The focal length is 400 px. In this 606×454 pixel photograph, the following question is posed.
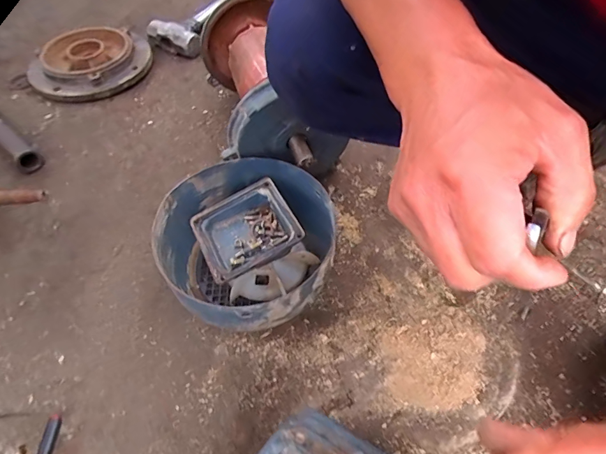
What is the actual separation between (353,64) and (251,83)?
28.7cm

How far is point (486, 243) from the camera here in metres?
0.170

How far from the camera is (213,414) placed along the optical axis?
0.445 m

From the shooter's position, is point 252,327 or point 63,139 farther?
point 63,139

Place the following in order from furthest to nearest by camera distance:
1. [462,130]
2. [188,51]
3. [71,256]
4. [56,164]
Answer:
[188,51]
[56,164]
[71,256]
[462,130]

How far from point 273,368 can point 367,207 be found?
277mm

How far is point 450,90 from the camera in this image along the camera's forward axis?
0.199 metres

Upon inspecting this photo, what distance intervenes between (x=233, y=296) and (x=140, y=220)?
205 millimetres

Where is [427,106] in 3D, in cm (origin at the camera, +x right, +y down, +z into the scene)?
(6.6, -6.4, 21.2)

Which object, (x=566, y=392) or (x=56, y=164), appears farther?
(x=56, y=164)

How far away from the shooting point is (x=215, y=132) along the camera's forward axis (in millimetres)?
719

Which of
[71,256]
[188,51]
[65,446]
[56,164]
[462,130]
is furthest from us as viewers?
[188,51]

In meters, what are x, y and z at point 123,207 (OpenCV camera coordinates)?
(-0.281, -0.030, 0.621)

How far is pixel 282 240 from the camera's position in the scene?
0.526 meters

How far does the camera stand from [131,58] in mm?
796

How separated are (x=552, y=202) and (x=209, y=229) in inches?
16.90

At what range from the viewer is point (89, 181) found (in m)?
0.664

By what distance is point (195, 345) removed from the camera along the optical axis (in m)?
0.491

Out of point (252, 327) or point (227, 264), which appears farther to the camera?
point (227, 264)

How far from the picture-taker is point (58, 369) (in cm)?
48.2

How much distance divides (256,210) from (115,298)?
223 millimetres

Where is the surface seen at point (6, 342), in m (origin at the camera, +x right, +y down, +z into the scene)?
(-0.372, 0.145, 0.498)

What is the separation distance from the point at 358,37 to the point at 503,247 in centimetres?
22.4
